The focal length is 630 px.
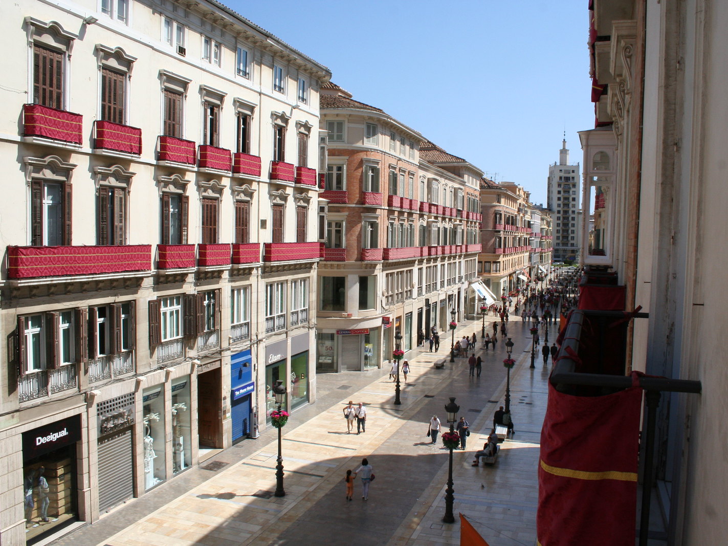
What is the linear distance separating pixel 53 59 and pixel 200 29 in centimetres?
734

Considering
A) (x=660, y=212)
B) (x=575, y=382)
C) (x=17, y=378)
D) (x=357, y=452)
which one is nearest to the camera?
(x=575, y=382)

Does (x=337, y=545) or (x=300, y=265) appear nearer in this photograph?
(x=337, y=545)

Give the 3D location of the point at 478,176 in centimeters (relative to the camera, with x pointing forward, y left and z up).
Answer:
(7319, -1333, 1124)

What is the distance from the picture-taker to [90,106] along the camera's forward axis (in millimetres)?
18144

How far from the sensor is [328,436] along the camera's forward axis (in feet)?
88.2

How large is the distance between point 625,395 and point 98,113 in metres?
18.4

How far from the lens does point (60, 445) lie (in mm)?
17087

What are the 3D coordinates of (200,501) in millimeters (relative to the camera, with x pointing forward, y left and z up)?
(19950, 5123, -7185)

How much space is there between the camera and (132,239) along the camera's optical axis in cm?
1995

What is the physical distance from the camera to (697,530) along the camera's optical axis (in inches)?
127

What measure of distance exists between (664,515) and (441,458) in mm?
21212

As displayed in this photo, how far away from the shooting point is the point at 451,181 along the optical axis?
62.5 meters

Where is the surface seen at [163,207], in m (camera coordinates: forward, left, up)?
(21.45, 6.74, 2.21)

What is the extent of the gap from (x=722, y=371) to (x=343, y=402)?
1191 inches

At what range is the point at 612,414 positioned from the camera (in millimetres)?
3467

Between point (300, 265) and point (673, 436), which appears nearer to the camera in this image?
point (673, 436)

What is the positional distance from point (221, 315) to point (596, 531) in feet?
72.4

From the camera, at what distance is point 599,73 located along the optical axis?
13.1 meters

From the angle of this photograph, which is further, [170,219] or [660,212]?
[170,219]

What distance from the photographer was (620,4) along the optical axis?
10099mm

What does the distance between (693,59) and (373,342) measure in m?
38.3

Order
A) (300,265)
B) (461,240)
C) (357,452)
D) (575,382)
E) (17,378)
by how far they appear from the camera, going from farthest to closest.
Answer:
(461,240) > (300,265) > (357,452) > (17,378) > (575,382)
